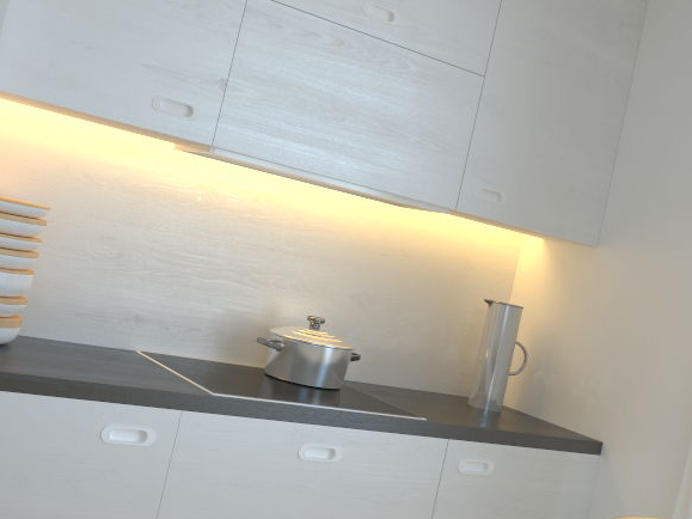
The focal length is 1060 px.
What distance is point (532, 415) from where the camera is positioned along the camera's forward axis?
3.60 metres

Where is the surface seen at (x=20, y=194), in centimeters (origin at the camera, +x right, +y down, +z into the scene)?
(-87, -18, 293)

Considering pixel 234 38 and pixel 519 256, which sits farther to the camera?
pixel 519 256

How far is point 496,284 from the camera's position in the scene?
3.77 m

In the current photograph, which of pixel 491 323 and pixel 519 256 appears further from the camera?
pixel 519 256

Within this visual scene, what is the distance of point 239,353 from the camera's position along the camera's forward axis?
3.30 m

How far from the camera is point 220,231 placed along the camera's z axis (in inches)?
127

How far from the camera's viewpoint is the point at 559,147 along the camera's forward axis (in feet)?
11.0

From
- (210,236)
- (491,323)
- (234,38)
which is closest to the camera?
(234,38)

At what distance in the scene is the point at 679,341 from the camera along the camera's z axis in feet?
10.2

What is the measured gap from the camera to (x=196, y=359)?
3.21 m

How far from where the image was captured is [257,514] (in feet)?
8.95

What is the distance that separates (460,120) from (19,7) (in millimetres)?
1287

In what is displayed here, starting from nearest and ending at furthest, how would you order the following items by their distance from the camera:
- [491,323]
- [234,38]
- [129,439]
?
[129,439], [234,38], [491,323]

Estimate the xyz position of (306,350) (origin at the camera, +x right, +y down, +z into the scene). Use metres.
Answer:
(-0.11, 0.26, 3.11)

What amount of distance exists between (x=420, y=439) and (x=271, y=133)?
36.6 inches

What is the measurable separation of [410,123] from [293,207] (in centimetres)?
51

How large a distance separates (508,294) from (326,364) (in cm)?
95

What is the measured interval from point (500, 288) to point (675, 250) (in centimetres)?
77

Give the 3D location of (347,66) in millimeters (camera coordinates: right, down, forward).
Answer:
(3, -537, 2926)

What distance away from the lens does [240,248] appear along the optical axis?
326 cm

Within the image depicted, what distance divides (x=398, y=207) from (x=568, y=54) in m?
0.75

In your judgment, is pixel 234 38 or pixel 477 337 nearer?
pixel 234 38
